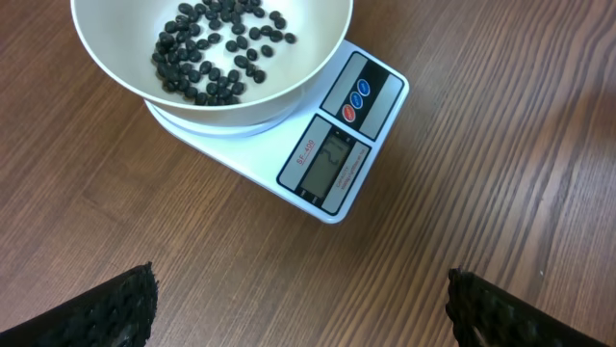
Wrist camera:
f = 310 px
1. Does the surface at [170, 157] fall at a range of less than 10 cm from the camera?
no
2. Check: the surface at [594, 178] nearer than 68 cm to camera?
yes
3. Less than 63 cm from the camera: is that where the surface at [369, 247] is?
yes
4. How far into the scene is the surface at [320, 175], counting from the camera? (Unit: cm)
25.2 cm
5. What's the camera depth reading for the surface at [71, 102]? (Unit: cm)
27.0 cm
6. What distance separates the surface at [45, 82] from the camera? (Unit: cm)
27.3 cm
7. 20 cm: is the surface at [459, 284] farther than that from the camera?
no
